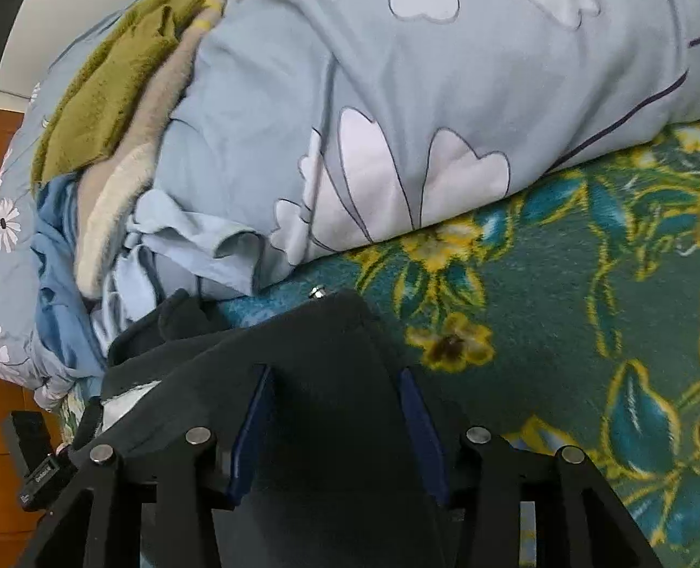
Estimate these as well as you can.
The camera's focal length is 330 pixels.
1. What depth would a depth sensor at the camera report for the spot at pixel (x=197, y=411), in mm? Answer in a sentence.
The camera is 128 millimeters from the spot at pixel (x=197, y=411).
2. Distance between the spot at pixel (x=244, y=437) and the spot at pixel (x=197, y=411) please
Answer in mm. Tell me briefly.
~64 millimeters
3. between the spot at pixel (x=560, y=139) and the spot at pixel (x=162, y=146) which is further from camera
Answer in a sentence.
The spot at pixel (x=162, y=146) is farther.
